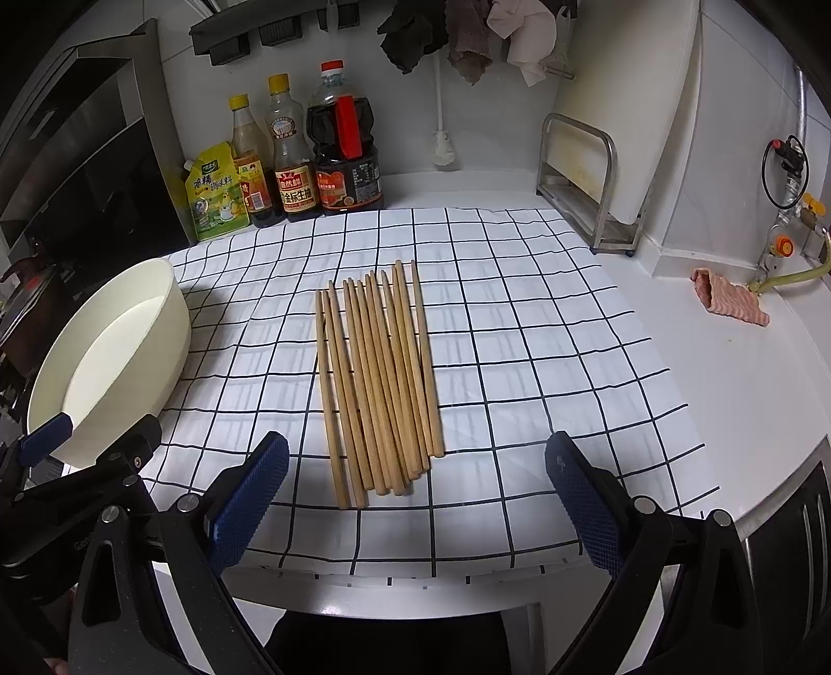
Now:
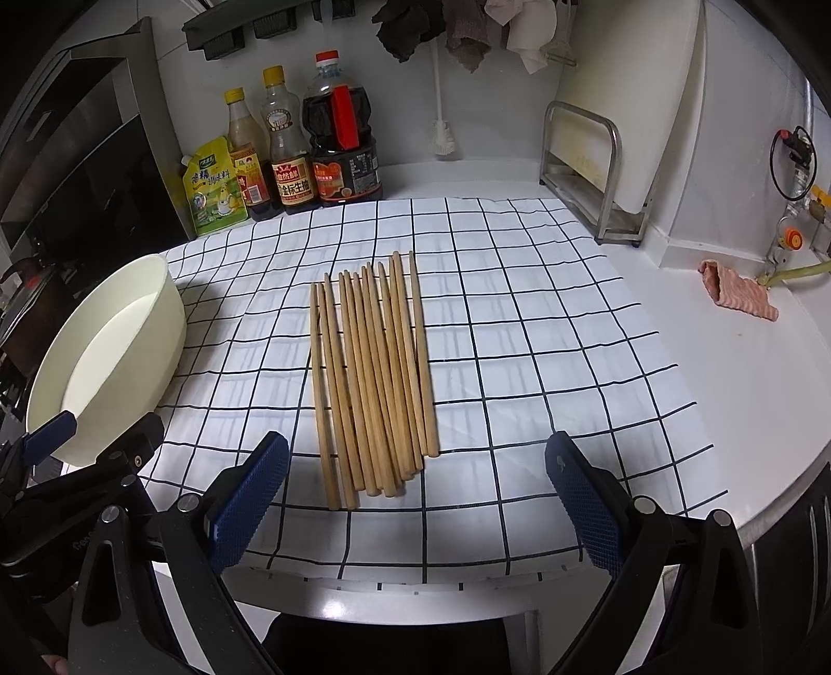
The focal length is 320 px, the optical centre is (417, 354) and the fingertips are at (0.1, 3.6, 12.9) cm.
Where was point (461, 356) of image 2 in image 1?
[463, 362]
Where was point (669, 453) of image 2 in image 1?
[662, 452]
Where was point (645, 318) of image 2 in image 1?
[639, 325]
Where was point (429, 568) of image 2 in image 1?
[438, 562]
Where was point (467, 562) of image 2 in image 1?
[473, 556]
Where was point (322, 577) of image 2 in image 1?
[333, 574]
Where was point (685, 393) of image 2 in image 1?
[677, 396]
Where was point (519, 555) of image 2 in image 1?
[522, 549]
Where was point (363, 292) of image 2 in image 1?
[367, 299]
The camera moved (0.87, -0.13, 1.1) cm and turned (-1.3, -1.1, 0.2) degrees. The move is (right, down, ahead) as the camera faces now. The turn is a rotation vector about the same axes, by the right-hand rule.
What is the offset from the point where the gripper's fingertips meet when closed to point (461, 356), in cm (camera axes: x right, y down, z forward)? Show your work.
Match in image 1: (463, 362)
Lens distortion: small
Corrected for the turn = (463, 362) rotated by (1.3, 1.1, -0.2) degrees = (469, 355)
Disparity in x = 469 - 461 = 8 px, too small to triangulate
Estimated depth ~ 25.8 cm
Right of the camera = (x - centre x) * depth / focal length = (461 - 417) * 25.8 / 320 = 3.5 cm
Down from the camera = (y - centre y) * depth / focal length = (356 - 354) * 25.8 / 320 = 0.2 cm
From the fingertips = (right, down, depth) - fingertips = (3.5, 0.2, 25.8) - (0.1, 3.6, 12.9) = (3.4, -3.4, 12.9) cm
If I closed now, would that point be between the fingertips? no
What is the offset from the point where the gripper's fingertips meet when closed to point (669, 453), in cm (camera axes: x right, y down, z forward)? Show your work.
Match in image 1: (662, 452)
Lens distortion: too large to triangulate
Estimated depth ~ 17.5 cm
Right of the camera ~ 18.8 cm
Down from the camera ~ 7.4 cm
From the fingertips = (right, down, depth) - fingertips = (18.8, 7.4, 17.5) - (0.1, 3.6, 12.9) = (18.7, 3.8, 4.6) cm
If I closed now, would that point be between the fingertips? no
